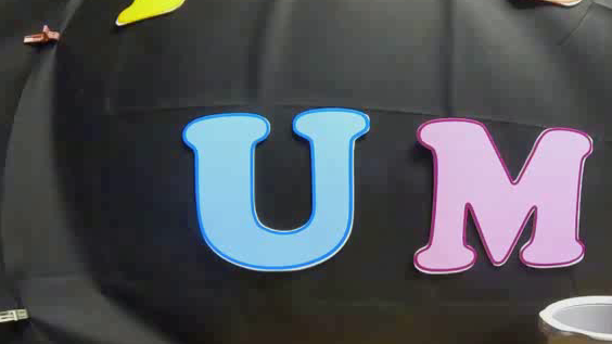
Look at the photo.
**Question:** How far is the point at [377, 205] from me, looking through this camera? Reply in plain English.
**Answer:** Seen from the camera, the point at [377, 205] lies at a depth of 23.2 inches.

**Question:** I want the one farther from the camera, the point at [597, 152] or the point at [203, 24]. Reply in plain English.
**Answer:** For the point at [597, 152] versus the point at [203, 24], the deeper object is the point at [203, 24].

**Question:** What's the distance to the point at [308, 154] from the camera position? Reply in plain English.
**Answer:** The camera is separated from the point at [308, 154] by 24.0 inches.

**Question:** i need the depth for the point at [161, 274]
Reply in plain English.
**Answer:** The point at [161, 274] has a depth from the camera of 25.0 inches.

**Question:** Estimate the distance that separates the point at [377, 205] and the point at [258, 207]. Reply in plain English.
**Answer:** A straight line from the point at [377, 205] to the point at [258, 207] would be 8.2 inches long.

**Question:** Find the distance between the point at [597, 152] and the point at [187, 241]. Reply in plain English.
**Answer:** Taking depth into account, the point at [597, 152] and the point at [187, 241] are 33.9 inches apart.

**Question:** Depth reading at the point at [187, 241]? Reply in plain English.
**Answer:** From the lens, the point at [187, 241] is about 24.7 inches away.

